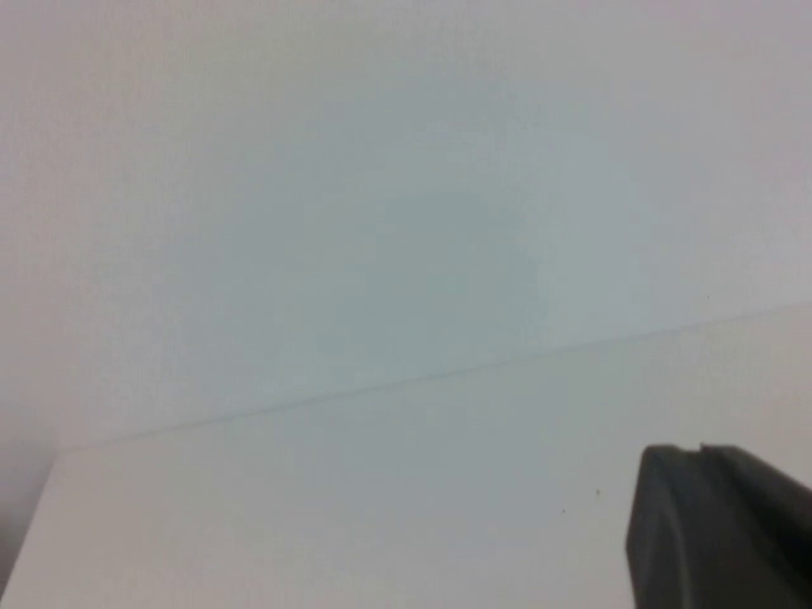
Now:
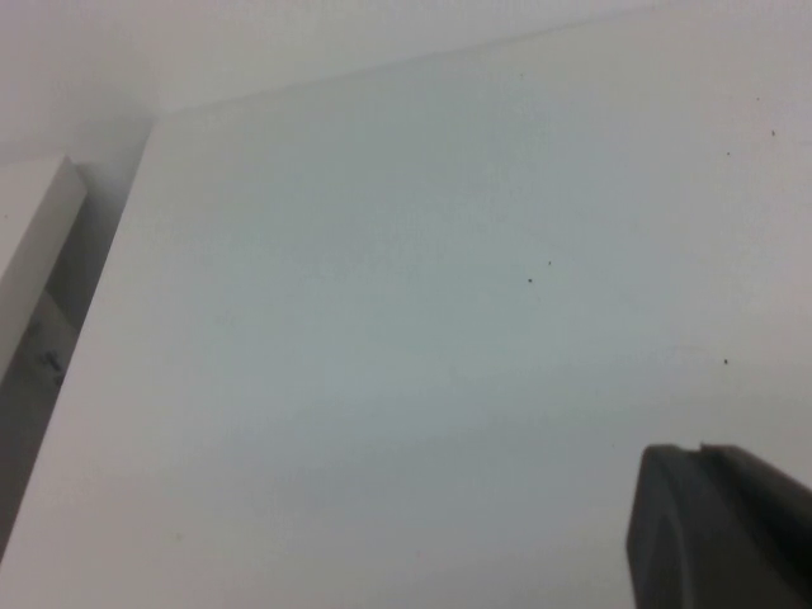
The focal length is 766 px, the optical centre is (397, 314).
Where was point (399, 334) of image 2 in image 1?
out of view
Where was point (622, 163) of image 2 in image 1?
[471, 529]
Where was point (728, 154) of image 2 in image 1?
[556, 525]
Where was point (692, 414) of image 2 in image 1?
out of view
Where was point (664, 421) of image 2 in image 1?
out of view
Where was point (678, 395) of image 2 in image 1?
out of view
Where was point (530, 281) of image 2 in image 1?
out of view
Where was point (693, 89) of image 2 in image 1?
[528, 457]
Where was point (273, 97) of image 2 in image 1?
[168, 443]
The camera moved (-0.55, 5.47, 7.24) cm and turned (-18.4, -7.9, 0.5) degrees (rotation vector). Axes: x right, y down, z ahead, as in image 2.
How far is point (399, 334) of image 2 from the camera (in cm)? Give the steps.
Match in image 1: out of view, so can't triangulate
Depth ≈ 32.7 cm
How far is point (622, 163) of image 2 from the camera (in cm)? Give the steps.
Match in image 1: (471, 529)
Lens distortion: small
With the camera's turn undone = (471, 529) rotated by (18.4, 7.9, -0.5) degrees = (577, 278)
Disparity in y = 278 − 163 = 115 px
Pixels from centre = 278 − 314 = -36 px
Depth = (focal length × move down − pixels from centre × move ahead) / disparity = (766 × 5.47 − (-36) × 7.24) / 115 = (4190.02 − (-260.64)) / 115 = 4450.66 / 115 = 38.7 cm
